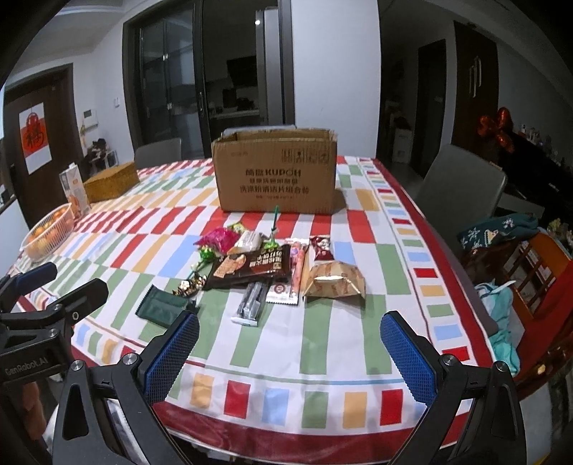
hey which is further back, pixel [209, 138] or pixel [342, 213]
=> Pixel [209, 138]
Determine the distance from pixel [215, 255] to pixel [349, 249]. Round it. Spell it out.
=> Twenty-one centimetres
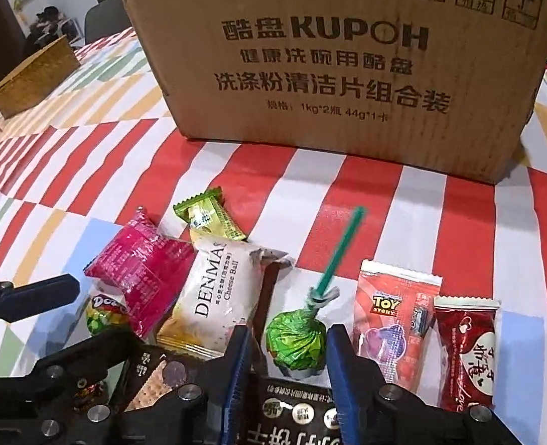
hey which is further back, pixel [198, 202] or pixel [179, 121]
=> Pixel [179, 121]
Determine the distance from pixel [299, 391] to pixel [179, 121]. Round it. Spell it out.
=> Twenty centimetres
